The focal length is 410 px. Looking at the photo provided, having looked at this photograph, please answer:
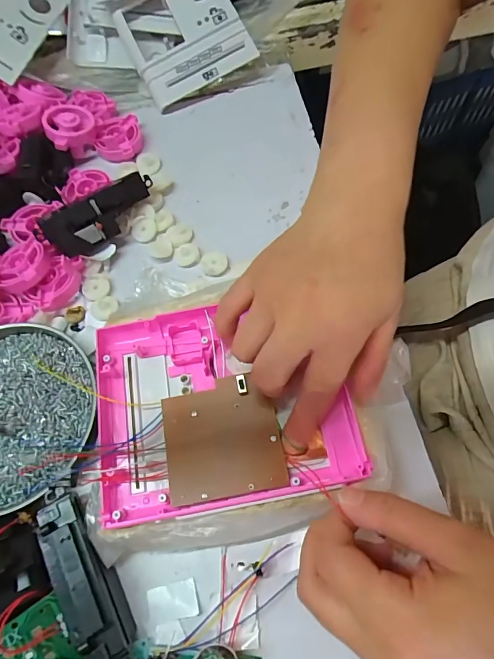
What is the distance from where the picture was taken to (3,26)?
1.353 feet

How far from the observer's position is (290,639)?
0.796 feet

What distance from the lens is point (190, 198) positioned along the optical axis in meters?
0.391

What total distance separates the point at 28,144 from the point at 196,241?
0.623 ft

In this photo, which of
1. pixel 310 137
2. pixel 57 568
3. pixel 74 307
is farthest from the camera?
pixel 310 137

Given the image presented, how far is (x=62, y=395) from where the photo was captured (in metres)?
0.306

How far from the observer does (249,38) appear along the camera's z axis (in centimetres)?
42.4

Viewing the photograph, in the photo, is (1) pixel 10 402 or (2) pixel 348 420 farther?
(1) pixel 10 402

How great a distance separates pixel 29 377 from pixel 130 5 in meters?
0.396

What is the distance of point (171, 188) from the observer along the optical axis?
395 mm

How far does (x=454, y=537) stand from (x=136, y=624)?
0.651ft

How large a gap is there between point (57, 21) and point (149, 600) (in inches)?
22.17

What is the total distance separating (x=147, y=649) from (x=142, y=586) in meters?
0.033

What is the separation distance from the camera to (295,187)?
1.272ft

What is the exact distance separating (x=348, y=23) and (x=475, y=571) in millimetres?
318

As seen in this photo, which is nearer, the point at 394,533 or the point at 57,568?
the point at 394,533

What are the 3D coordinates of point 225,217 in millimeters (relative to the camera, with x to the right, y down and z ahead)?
(-20, -105, 381)

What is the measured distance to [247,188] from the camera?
1.291ft

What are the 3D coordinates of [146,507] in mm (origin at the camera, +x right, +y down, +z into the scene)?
(-62, 109, 249)

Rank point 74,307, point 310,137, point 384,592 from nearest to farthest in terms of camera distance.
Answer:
point 384,592 → point 74,307 → point 310,137

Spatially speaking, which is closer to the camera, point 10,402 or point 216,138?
point 10,402

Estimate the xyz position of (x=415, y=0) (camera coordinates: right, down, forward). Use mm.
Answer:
(107, -208, 257)

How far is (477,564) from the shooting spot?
0.602 ft
